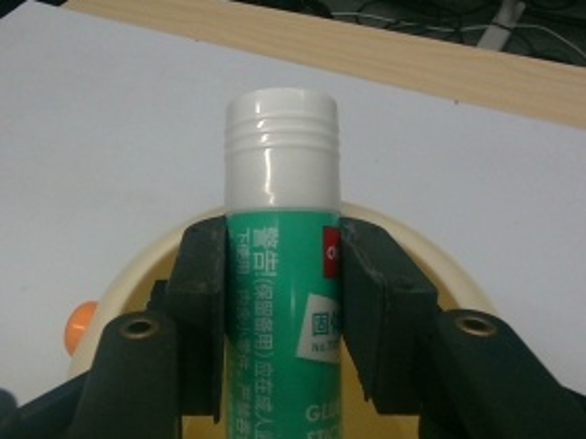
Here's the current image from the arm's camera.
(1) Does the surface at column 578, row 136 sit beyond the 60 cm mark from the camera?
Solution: no
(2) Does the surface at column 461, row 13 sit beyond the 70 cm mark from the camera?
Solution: yes
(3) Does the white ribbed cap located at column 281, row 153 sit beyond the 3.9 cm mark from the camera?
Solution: yes
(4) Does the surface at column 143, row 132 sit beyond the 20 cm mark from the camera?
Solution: yes
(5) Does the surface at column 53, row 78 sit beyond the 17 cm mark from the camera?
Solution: yes
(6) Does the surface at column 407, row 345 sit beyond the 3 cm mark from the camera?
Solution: yes
